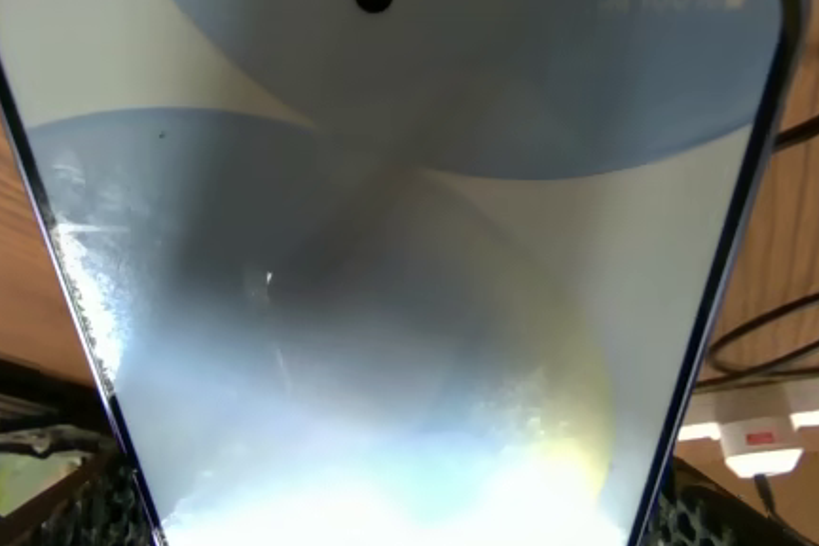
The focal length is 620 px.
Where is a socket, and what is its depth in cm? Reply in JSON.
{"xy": [764, 433], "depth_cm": 43.0}
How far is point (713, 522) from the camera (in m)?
0.07
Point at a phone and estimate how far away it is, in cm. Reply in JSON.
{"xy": [387, 264], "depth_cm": 7.2}
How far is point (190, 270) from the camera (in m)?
0.07
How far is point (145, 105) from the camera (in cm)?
6.4
